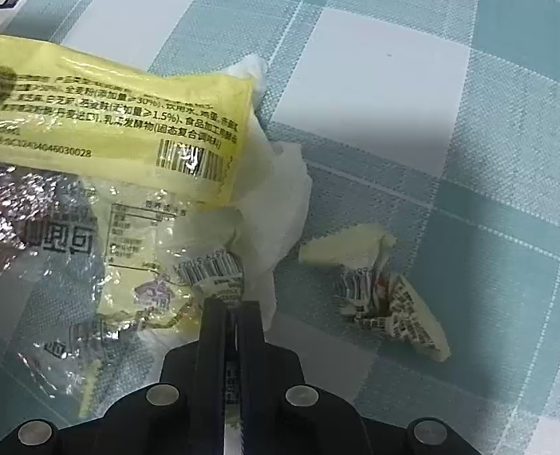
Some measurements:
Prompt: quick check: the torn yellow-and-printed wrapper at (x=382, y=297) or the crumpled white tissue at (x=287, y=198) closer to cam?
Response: The torn yellow-and-printed wrapper.

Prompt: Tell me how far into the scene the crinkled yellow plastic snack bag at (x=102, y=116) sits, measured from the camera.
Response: 5 in.

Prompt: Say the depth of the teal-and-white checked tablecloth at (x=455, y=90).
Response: 6 in.

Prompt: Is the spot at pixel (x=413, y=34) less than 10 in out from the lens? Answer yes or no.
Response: Yes.

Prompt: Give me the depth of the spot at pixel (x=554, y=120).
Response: 6 in.

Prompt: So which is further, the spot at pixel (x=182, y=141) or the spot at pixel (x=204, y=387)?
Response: The spot at pixel (x=182, y=141).

